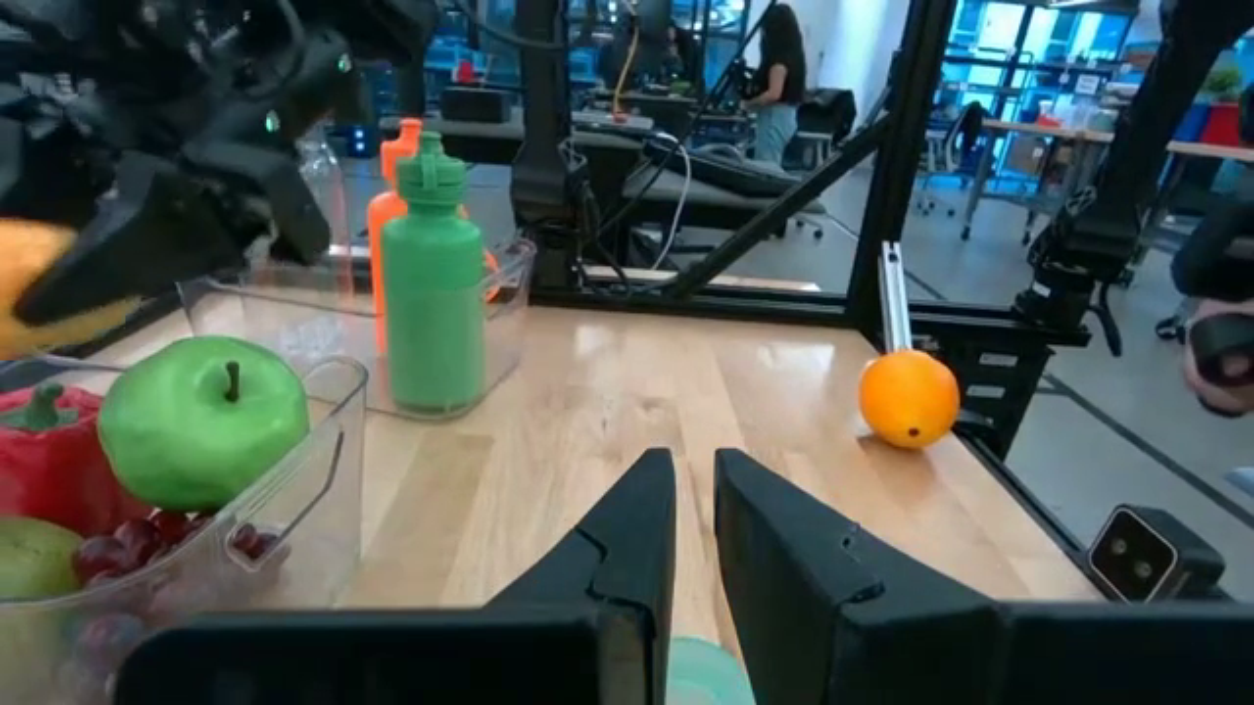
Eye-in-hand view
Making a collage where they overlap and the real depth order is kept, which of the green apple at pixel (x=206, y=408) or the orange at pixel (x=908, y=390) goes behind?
the orange
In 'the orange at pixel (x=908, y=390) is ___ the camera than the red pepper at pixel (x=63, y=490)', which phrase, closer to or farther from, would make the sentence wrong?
closer to
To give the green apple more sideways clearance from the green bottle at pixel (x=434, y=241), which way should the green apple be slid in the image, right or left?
left
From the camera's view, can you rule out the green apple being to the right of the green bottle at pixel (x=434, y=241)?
yes
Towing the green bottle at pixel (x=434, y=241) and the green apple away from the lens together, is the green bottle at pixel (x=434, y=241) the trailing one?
no
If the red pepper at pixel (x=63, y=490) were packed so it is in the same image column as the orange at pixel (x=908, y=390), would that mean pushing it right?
yes
